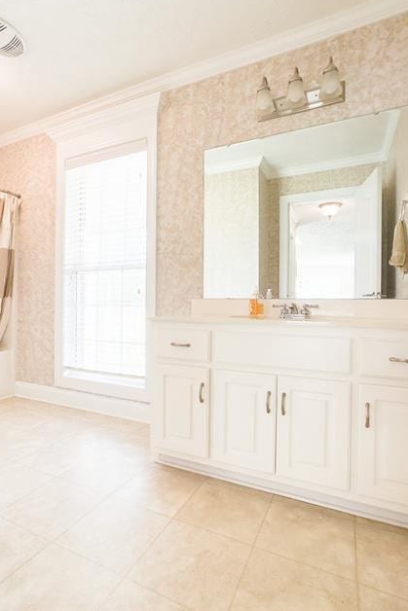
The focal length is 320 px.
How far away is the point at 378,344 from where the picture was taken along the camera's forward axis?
4.39ft

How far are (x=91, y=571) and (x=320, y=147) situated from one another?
230 centimetres

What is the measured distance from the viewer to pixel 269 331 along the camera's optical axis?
1.54m

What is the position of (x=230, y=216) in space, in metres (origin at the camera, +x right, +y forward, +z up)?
(0.18, 2.18, 0.60)

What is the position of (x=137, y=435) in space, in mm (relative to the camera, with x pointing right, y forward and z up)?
(-463, 2303, -911)

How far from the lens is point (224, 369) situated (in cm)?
166

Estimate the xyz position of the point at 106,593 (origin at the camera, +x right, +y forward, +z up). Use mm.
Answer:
(-309, 1055, -915)

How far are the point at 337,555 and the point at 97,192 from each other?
2.83 metres

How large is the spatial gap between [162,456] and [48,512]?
635mm

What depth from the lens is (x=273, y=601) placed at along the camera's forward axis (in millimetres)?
1027

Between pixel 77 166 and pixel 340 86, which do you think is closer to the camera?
pixel 340 86

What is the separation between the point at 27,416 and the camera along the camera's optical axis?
2656mm

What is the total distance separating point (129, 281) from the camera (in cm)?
265

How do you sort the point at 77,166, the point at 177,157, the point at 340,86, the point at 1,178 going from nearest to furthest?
the point at 340,86 → the point at 177,157 → the point at 77,166 → the point at 1,178

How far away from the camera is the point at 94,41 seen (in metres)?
2.07

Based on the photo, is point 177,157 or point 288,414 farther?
point 177,157

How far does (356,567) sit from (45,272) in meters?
3.07

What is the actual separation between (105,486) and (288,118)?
2360 millimetres

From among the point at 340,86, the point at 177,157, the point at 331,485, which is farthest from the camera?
the point at 177,157

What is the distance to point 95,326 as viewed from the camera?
2.83m

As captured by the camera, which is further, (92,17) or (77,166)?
(77,166)

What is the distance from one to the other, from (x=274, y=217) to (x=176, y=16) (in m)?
1.30

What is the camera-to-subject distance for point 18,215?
3237 millimetres
